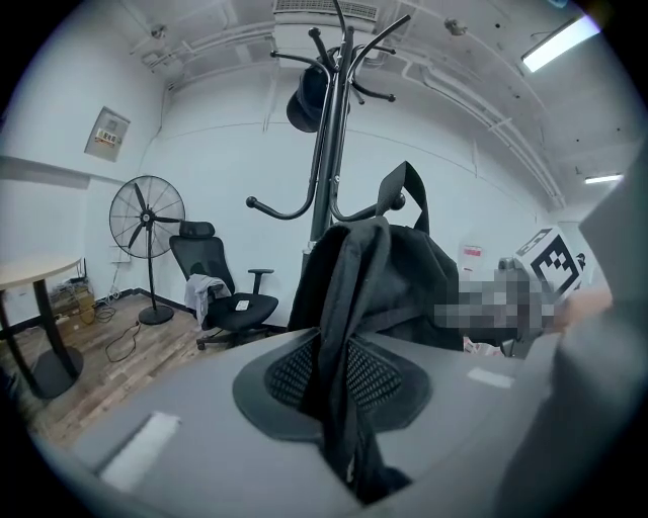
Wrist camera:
- Can you measure the coat rack seen at x=326, y=133 to the spot at x=216, y=225?
A: 33.0 cm
B: 144.0 cm
C: 69.0 cm
- B: 144.0 cm
- Can you measure the spot at x=274, y=314 to the spot at x=348, y=120?
A: 201.3 cm
B: 94.9 cm
- A: 201.3 cm
- Can you measure the spot at x=204, y=350 to the spot at x=216, y=167?
A: 78.9 cm
B: 37.5 cm
C: 17.8 cm
D: 166.0 cm
- D: 166.0 cm
- Can you measure the spot at x=219, y=233 to the spot at x=208, y=135?
A: 110.1 cm
B: 177.0 cm
- A: 110.1 cm
- Could you estimate how far the spot at x=219, y=233 is from the camera?
A: 124.6 cm
B: 35.2 cm
C: 81.8 cm
D: 53.7 cm
- A: 124.6 cm
- closer one? the coat rack seen at x=326, y=133 / the spot at x=274, y=314
A: the spot at x=274, y=314
B: the coat rack seen at x=326, y=133
- B: the coat rack seen at x=326, y=133
- Find the depth of the spot at x=216, y=225.
A: 989.4 cm
B: 123.4 cm
C: 494.3 cm
D: 247.0 cm
- B: 123.4 cm
- Tell me the distance from the viewpoint to the spot at x=348, y=120.
A: 117.9 cm
B: 71.6 cm
- A: 117.9 cm
